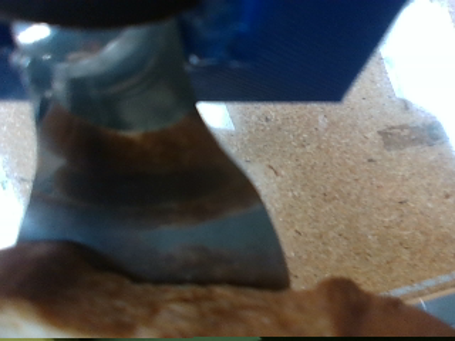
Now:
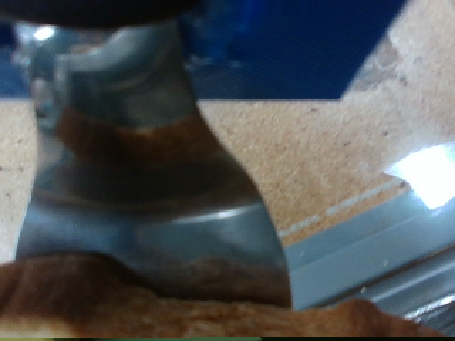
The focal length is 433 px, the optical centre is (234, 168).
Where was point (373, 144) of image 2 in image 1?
[432, 206]
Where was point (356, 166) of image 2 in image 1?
[410, 228]
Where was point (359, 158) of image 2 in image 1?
[414, 220]
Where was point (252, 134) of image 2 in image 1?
[300, 179]
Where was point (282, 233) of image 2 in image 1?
hidden
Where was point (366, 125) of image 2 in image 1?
[426, 185]
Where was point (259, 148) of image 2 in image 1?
[306, 195]
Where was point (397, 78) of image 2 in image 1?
out of view
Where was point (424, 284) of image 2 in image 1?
out of view
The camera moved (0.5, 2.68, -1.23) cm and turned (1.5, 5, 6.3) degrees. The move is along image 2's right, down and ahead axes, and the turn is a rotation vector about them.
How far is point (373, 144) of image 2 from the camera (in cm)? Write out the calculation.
Same point in image 1: (432, 206)
Lens distortion: small
Without the rotation = (432, 206) rotated by (-1.5, -5, -6.3) degrees = (392, 197)
Disparity in y = 197 - 144 = 53 px
Pixels from centre = 197 - 168 = 29 px
Depth = (focal length · move down - pixels from centre · move ahead) / disparity = (433 · 2.68 - 29 · (-1.23)) / 53 = (1160.44 - (-35.67)) / 53 = 1196.11 / 53 = 22.6 cm
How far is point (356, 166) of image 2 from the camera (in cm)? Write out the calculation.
Same point in image 1: (410, 228)
Lens distortion: small
Without the rotation = (410, 228) rotated by (-1.5, -5, -6.3) degrees = (374, 220)
Disparity in y = 220 - 166 = 54 px
Pixels from centre = 220 - 168 = 52 px
Depth = (focal length · move down - pixels from centre · move ahead) / disparity = (433 · 2.68 - 52 · (-1.23)) / 54 = (1160.44 - (-63.96)) / 54 = 1224.4 / 54 = 22.7 cm
